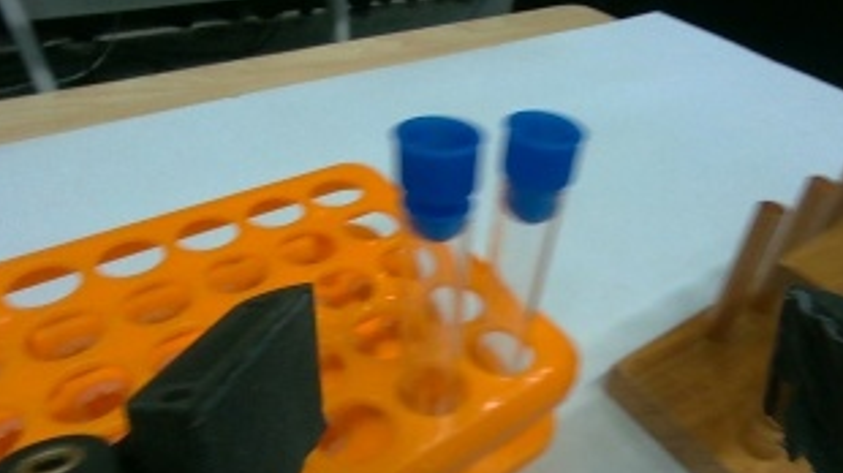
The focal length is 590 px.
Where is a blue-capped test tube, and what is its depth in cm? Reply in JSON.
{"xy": [439, 142], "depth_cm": 10.8}
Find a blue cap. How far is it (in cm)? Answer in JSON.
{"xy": [542, 142], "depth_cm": 11.5}
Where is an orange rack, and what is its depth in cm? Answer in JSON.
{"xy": [47, 333], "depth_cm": 15.2}
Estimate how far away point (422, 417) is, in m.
0.143
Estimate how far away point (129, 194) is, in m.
0.273
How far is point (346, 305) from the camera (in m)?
0.171
